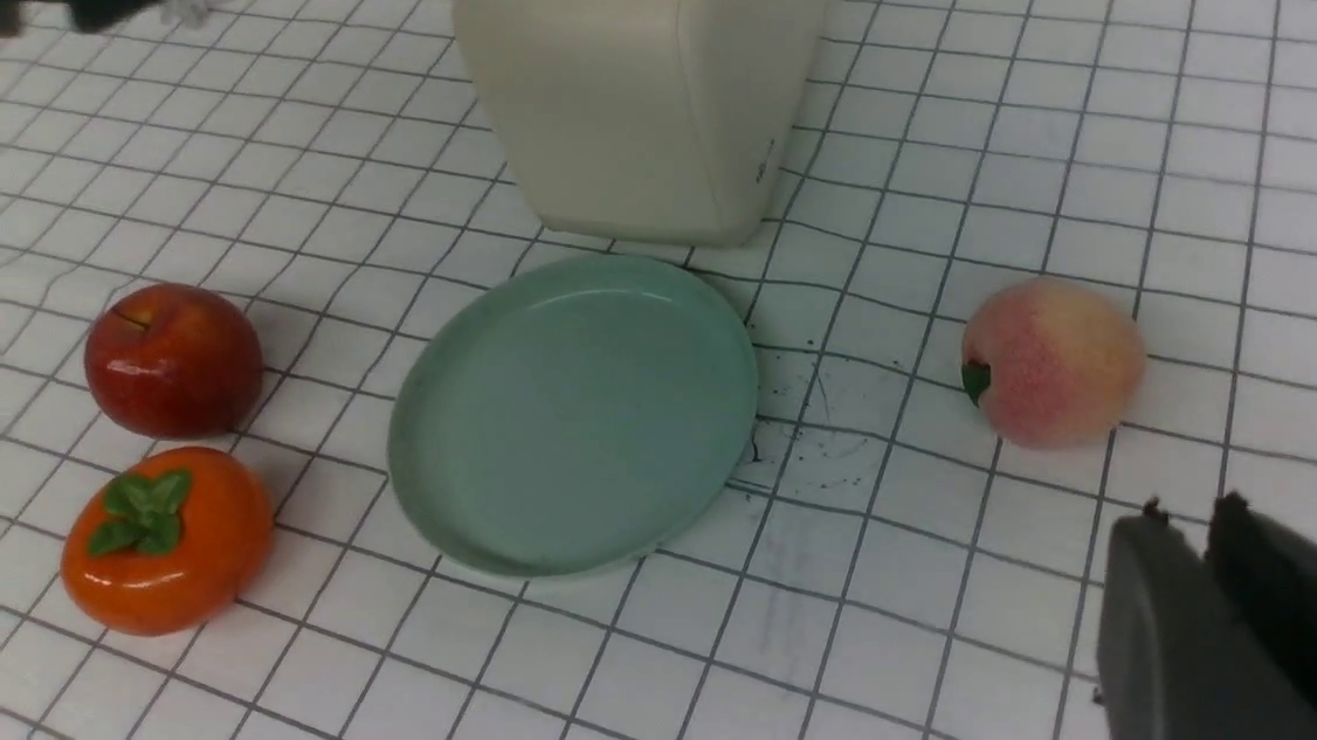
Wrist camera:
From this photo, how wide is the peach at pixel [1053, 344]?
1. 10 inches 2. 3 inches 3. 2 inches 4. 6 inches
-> 2
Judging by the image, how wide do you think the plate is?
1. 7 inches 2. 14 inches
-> 1
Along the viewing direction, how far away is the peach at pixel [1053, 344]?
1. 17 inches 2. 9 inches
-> 1
